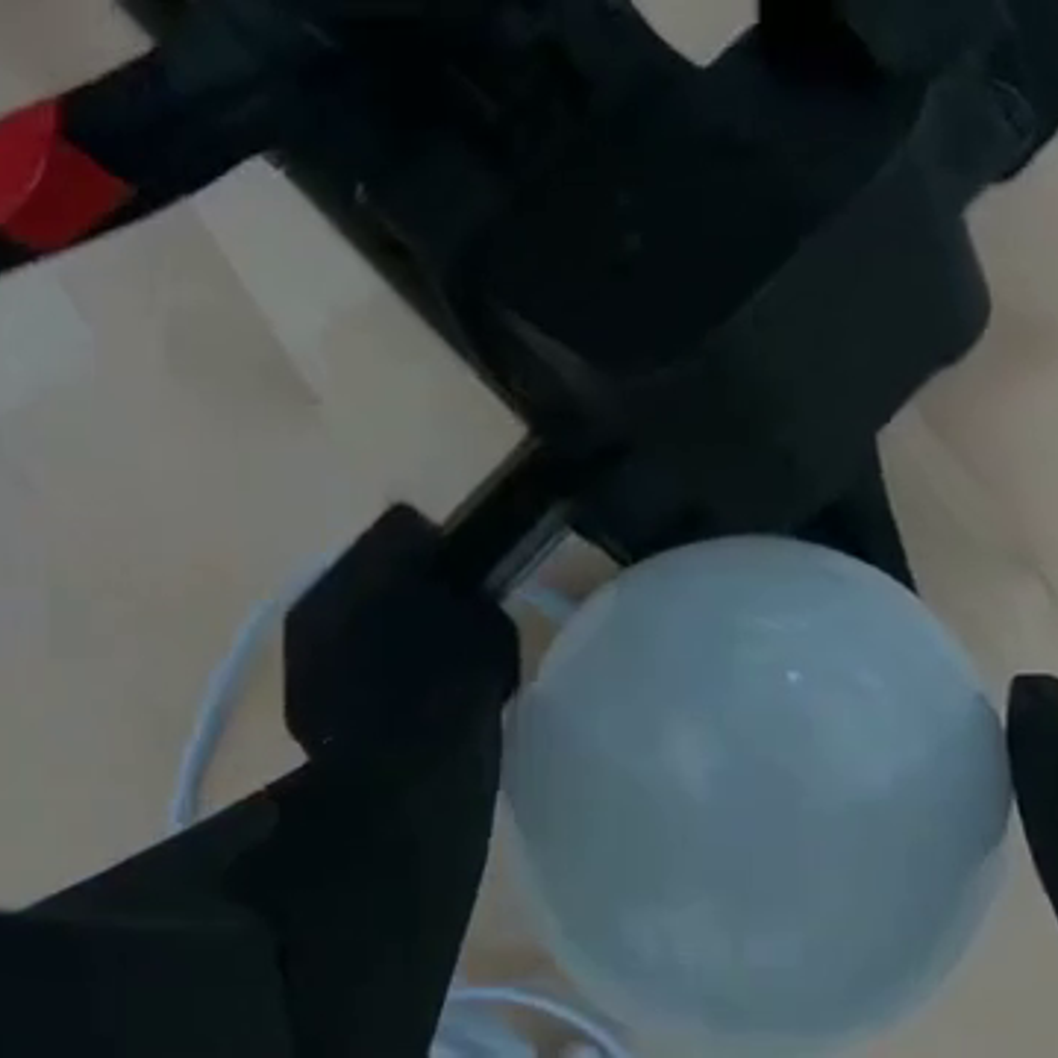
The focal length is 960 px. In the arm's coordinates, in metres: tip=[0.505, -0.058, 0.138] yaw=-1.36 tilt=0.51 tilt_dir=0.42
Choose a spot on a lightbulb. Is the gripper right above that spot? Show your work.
Lightbulb: pixel (756, 765)
Where the gripper would land: (756, 696)
Error right in the picture ≈ 0.001 m
Error up in the picture ≈ -0.006 m
Picture right, in the arm's axes = (cos(yaw), sin(yaw)) = (cos(-1.36), sin(-1.36)) = (0.209, -0.978)
Picture up, in the arm's axes = (-sin(yaw), cos(yaw)) = (0.978, 0.209)
Move = error right × picture right + error up × picture up = 0.001 × (0.209, -0.978) + (-0.006) × (0.978, 0.209) = (-0.006, -0.002) m
Target = tip + move = (0.505, -0.058) + (-0.006, -0.002) = (0.499, -0.060) m
Distance to move = √((-0.006)² + (-0.002)²) = 0.006 m
Lined up (within 0.02 m)? 0.006 < 0.02, so yes
